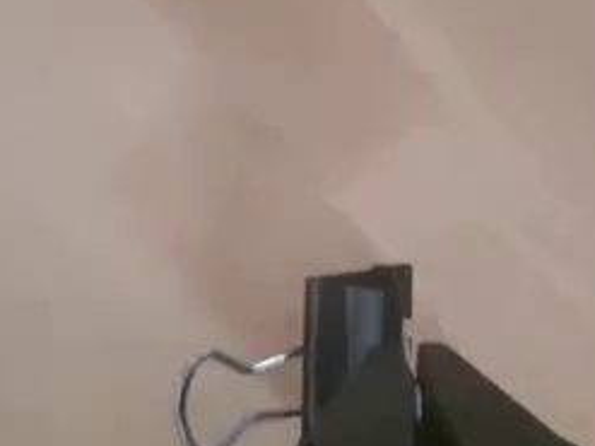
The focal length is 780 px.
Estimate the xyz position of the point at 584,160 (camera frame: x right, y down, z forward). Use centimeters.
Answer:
(8.5, -1.9, 23.2)

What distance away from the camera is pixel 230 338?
222 millimetres

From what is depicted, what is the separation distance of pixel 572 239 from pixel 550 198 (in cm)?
1.4

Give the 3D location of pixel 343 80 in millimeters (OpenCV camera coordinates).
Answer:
(14, -42, 234)

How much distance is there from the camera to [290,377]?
22.1 centimetres

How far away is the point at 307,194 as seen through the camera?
229 millimetres

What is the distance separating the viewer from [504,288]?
22.6cm

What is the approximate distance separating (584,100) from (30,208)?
0.165 meters

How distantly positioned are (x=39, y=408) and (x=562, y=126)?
17.1 centimetres

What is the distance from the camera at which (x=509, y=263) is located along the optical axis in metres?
0.227

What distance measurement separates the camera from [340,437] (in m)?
0.074

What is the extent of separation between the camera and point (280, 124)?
23.1 centimetres

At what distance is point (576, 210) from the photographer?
23.0 centimetres

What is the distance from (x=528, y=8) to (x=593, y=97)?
0.033 metres

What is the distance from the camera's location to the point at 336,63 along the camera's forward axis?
0.234m

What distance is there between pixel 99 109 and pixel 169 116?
2.0 cm

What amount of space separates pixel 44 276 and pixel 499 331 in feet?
0.429

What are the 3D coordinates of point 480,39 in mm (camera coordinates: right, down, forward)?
(55, -55, 237)
